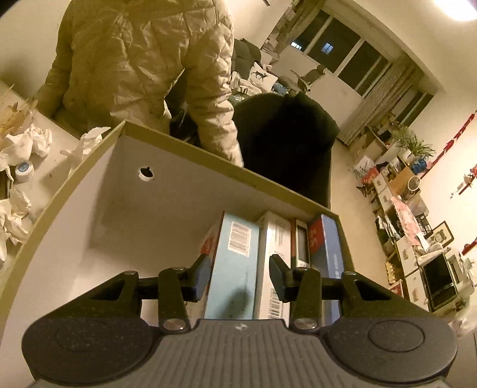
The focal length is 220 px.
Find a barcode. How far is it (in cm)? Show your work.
Pixel: (241, 233)
Opposite edges: (229, 237), (250, 240)
Size in pixels = sqrt((250 - 229)^2 + (240 - 237)^2) = 21 px
Physical size ≈ 1.9 cm
Depth = focal length * physical size / size in pixels = 220 * 1.9 / 21 = 19.9 cm
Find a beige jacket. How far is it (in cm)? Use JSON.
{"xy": [123, 53], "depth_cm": 29.6}
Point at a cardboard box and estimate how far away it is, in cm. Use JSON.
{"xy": [275, 236], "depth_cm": 20.6}
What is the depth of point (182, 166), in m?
0.195
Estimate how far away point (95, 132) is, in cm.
21.4
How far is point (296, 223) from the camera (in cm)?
22.6
